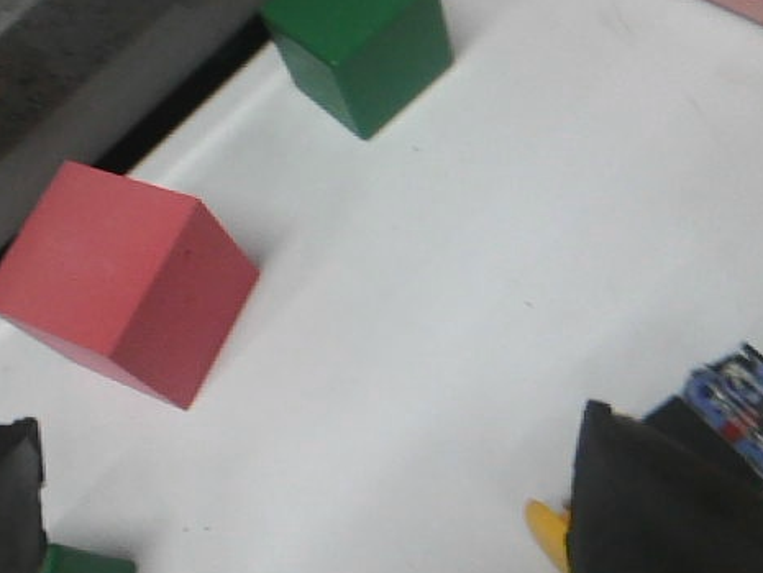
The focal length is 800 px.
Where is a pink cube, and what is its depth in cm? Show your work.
Pixel: (123, 273)
Endpoints: (26, 222), (228, 328)
Size in the image = sqrt((228 - 26)^2 + (328 - 222)^2) = 228 px
True size: about 8.0 cm
Depth = focal length * true size / size in the image = 800 * 8.0 / 228 = 28.1 cm
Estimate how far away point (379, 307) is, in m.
0.290
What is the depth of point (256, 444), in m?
0.283
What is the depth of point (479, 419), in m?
0.263
